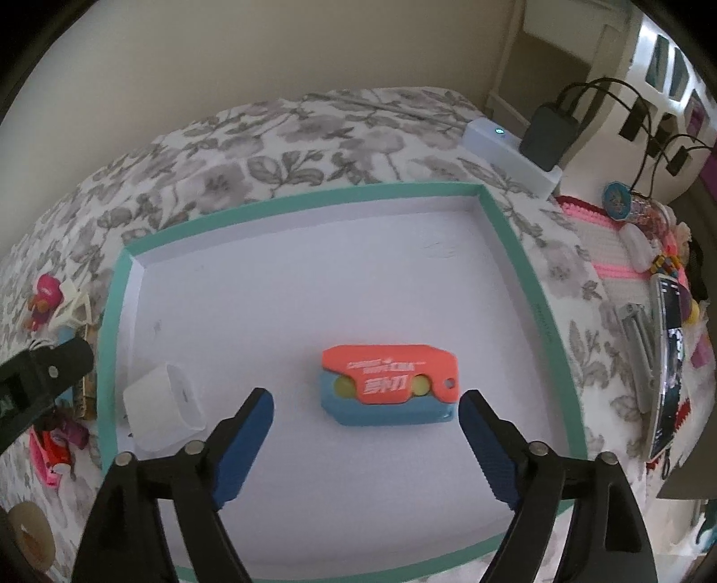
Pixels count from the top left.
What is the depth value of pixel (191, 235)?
16.9 cm
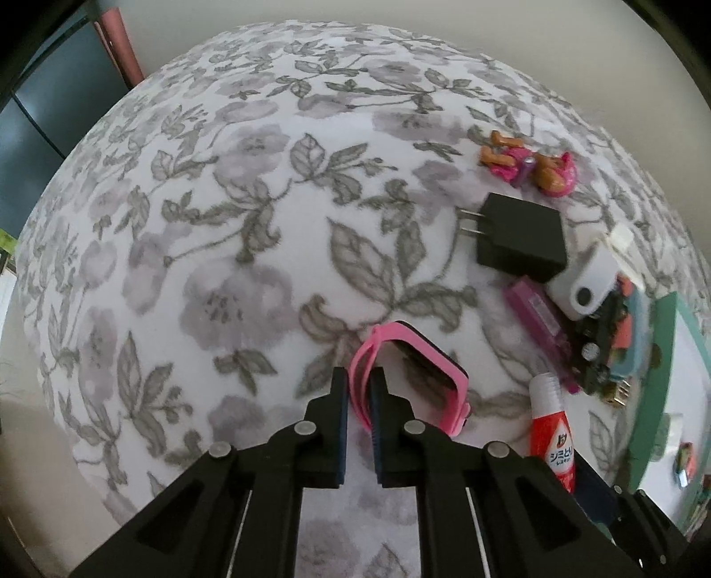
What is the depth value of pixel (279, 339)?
13.7 cm
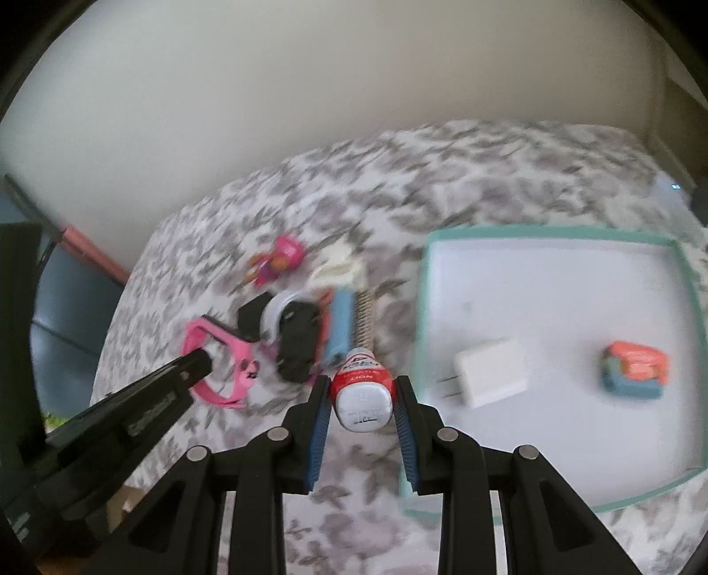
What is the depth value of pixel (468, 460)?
6.4 cm
